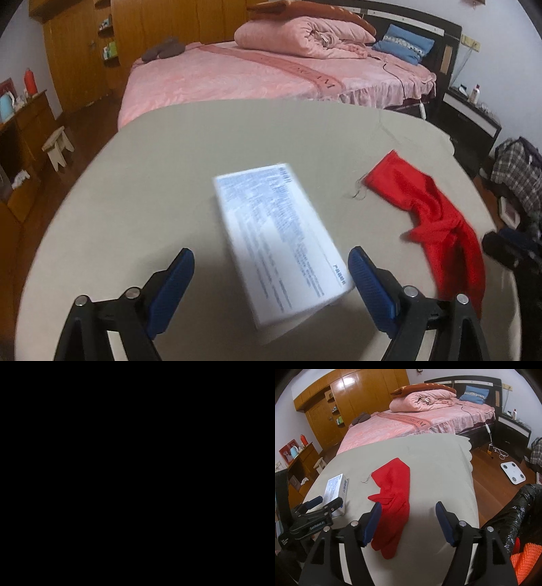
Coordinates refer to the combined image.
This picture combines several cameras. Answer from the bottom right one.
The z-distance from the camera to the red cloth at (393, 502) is 0.160 meters.
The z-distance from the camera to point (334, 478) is 0.217 meters.
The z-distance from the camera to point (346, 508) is 0.185 meters.
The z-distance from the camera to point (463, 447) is 0.261 meters.
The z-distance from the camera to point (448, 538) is 0.067 meters.
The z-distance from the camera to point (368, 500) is 0.189 meters.
